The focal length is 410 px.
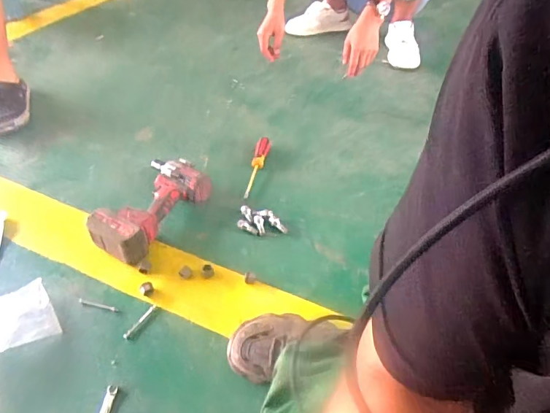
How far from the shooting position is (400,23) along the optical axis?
140.4cm

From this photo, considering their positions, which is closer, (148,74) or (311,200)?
(311,200)

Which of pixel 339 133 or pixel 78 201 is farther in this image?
pixel 339 133

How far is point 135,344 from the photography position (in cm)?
67.4

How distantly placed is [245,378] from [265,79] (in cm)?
82.9

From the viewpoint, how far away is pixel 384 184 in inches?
37.78

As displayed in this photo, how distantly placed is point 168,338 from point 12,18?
162.7cm

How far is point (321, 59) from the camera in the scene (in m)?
1.332

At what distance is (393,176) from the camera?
3.248 feet

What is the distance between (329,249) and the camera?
32.50 inches

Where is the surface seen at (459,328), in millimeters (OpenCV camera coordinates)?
(90, 59, 197)

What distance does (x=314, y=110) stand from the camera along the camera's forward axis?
114.4cm

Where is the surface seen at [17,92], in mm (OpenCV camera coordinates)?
(-707, -313, 1111)

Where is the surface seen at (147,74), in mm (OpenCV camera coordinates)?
(-474, -490, 1510)

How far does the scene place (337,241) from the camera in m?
0.840

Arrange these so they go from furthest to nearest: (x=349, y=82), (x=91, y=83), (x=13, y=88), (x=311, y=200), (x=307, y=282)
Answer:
1. (x=91, y=83)
2. (x=349, y=82)
3. (x=13, y=88)
4. (x=311, y=200)
5. (x=307, y=282)

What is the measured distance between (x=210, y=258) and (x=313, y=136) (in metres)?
0.458

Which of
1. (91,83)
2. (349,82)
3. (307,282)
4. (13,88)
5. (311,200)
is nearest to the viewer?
(307,282)

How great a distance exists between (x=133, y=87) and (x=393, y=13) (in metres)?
0.953

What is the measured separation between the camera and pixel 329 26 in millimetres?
1550

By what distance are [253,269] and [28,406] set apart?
1.339 feet

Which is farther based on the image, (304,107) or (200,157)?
(304,107)

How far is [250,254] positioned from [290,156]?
1.065ft
